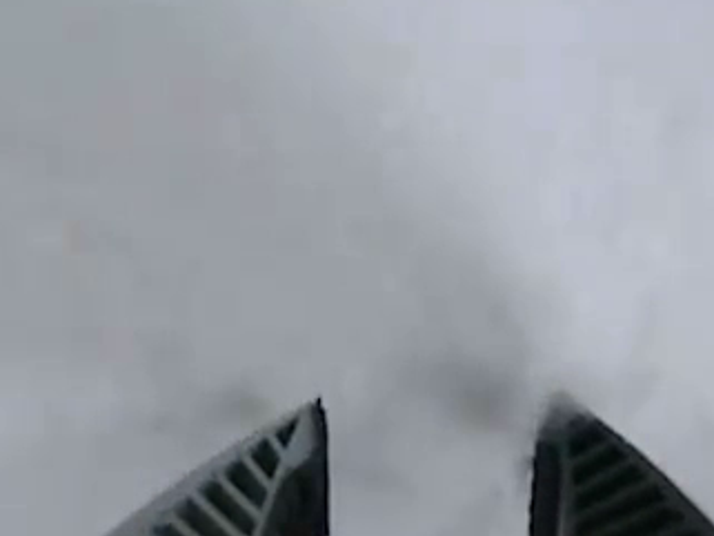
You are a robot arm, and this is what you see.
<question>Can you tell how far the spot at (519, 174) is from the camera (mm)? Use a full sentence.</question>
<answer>From where the picture was taken, the spot at (519, 174) is about 116 mm away.</answer>
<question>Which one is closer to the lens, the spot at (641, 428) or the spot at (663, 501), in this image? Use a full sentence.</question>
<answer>Comparing the spot at (641, 428) and the spot at (663, 501), the smaller distance from the camera belongs to the spot at (663, 501).</answer>
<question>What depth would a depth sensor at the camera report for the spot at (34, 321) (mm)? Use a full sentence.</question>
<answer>The estimated depth of the spot at (34, 321) from the camera is 119 mm.</answer>
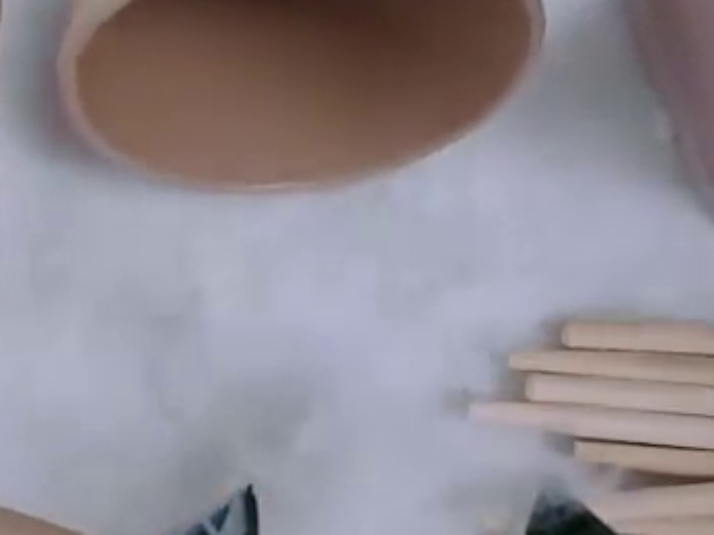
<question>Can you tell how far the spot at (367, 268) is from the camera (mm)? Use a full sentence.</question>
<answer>From where the picture was taken, the spot at (367, 268) is about 167 mm away.</answer>
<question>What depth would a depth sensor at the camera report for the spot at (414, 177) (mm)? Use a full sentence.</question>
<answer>The estimated depth of the spot at (414, 177) from the camera is 169 mm.</answer>
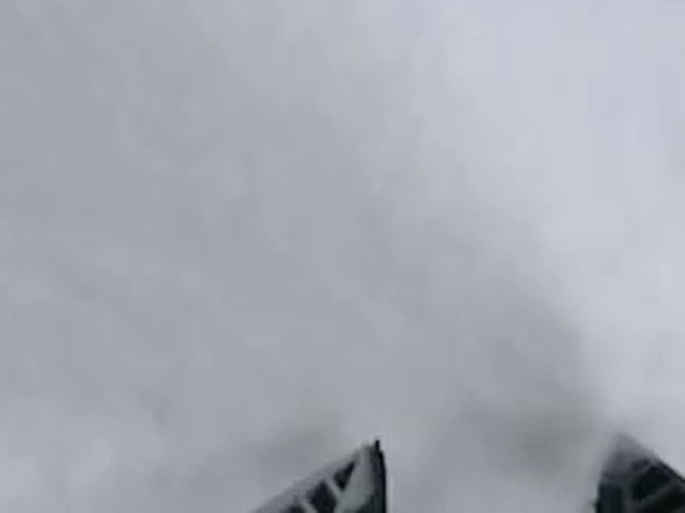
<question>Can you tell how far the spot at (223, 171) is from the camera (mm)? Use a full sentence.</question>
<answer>From where the picture was taken, the spot at (223, 171) is about 115 mm away.</answer>
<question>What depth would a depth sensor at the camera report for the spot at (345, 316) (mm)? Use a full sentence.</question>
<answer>The estimated depth of the spot at (345, 316) from the camera is 117 mm.</answer>
